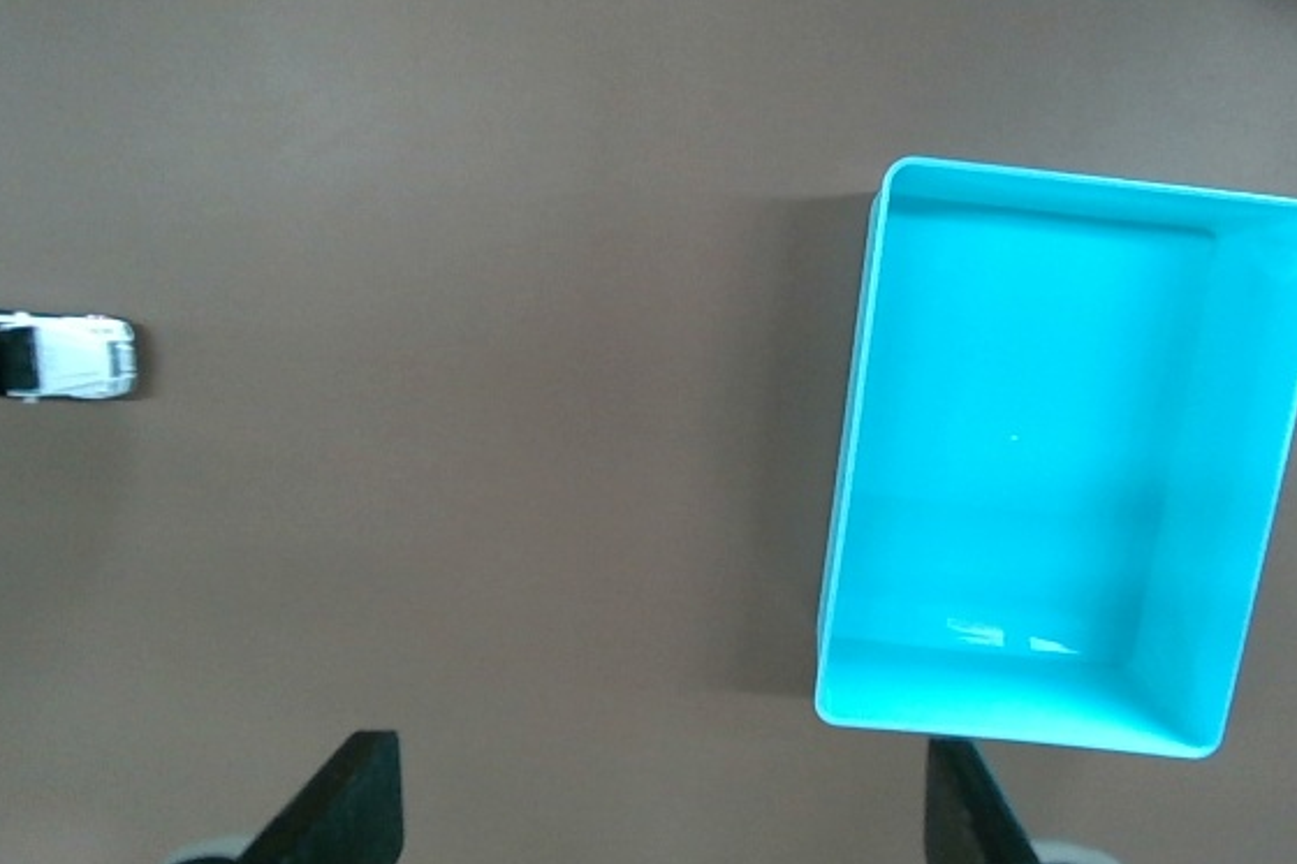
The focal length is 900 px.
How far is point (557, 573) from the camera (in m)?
0.607
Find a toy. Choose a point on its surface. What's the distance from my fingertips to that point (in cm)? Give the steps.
Where the fingertips would meet: at (671, 753), depth ≈ 16.4 cm
Toy: at (66, 357), depth ≈ 53.7 cm
Forward = object depth - fingertip depth = 53.7 - 16.4 = 37.3 cm
Right of the fingertips ≈ -39.2 cm
Down from the fingertips ≈ -10.2 cm
Total distance = √(forward² + right² + down²) = √(37.3² + (-39.2)² + (-10.2)²) = 55.1 cm
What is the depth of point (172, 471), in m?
0.594
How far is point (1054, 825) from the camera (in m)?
0.641
